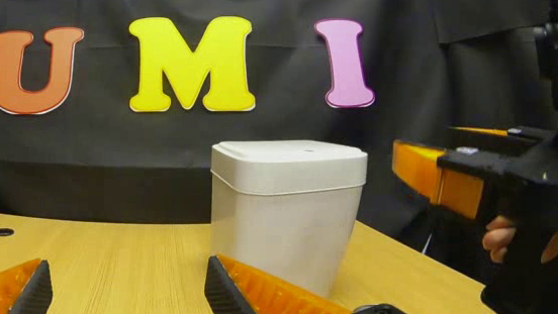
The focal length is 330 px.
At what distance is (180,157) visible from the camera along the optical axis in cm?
81.3

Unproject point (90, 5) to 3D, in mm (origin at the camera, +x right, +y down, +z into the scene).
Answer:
(-487, -493, 698)

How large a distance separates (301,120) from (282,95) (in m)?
0.100

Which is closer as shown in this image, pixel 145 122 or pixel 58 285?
pixel 58 285

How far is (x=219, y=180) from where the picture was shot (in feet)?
1.501

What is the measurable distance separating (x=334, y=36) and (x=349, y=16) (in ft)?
0.342

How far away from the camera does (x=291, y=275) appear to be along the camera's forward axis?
41.1cm

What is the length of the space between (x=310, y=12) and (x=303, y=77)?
9.77 inches

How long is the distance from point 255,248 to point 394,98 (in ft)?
2.532

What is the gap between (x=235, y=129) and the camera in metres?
0.890

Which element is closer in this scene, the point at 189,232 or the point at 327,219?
the point at 327,219

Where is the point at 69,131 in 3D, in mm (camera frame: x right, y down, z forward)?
(-534, -71, 702)

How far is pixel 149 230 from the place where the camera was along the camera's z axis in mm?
725

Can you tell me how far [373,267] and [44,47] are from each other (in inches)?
40.38

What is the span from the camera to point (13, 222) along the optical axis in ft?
1.927

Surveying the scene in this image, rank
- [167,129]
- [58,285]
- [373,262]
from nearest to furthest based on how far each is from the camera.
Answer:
[58,285], [373,262], [167,129]

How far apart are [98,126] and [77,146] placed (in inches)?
3.32

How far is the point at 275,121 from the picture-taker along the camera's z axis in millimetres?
939

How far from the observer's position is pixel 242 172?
375 mm

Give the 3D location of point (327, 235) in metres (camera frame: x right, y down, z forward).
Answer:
(0.071, 0.115, 0.421)

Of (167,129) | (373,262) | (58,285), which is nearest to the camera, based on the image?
(58,285)

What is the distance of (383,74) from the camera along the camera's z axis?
963mm
